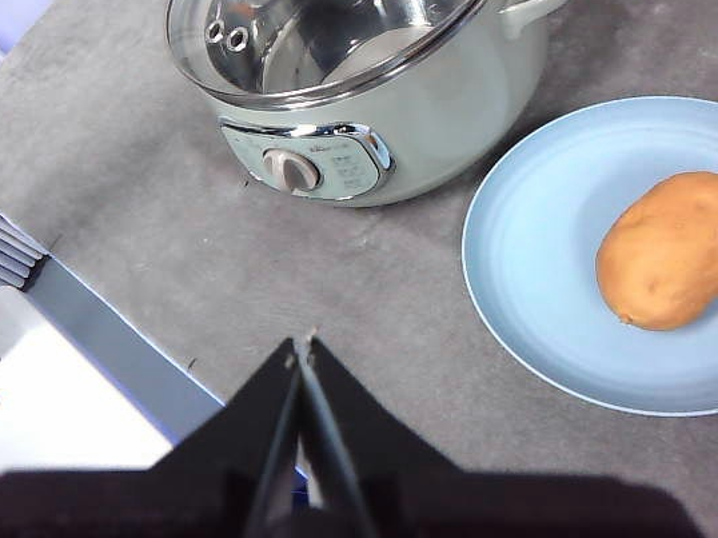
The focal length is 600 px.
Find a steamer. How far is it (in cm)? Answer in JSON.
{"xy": [373, 94], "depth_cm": 33.9}
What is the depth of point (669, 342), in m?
0.333
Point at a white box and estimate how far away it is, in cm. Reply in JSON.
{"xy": [10, 414], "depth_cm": 51.1}
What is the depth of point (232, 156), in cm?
54.1
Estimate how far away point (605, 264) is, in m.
0.329
